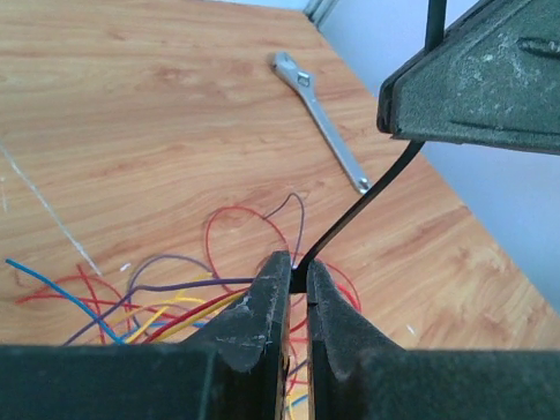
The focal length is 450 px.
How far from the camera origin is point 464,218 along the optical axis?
2.163ft

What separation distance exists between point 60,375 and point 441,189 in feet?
2.280

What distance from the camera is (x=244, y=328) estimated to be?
0.088 metres

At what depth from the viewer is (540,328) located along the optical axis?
0.586 meters

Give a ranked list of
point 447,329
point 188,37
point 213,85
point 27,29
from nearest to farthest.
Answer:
point 27,29 → point 447,329 → point 213,85 → point 188,37

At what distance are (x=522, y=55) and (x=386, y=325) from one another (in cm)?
37.8

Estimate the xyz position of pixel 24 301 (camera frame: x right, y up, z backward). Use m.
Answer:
(-0.165, -0.059, -0.296)

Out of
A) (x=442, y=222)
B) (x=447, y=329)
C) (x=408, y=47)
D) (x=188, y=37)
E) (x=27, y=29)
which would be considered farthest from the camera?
(x=408, y=47)

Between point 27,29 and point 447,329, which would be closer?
point 27,29

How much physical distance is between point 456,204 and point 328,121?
23.9cm

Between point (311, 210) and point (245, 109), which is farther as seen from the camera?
point (245, 109)

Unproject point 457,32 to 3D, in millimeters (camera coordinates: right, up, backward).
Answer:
(41, 41, -103)

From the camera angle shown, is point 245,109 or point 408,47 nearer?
point 245,109

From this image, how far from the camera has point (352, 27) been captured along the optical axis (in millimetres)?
826

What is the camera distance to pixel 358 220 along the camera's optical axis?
0.526m

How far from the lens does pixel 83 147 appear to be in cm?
39.2

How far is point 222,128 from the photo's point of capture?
50.1 centimetres

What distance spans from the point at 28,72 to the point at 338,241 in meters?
0.338

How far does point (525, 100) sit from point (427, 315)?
0.420 m

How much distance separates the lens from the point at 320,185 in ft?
1.736

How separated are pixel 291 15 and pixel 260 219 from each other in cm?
47.6

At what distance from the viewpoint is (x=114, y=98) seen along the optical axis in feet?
1.459

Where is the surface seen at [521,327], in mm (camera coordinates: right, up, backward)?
(311, -151, -564)
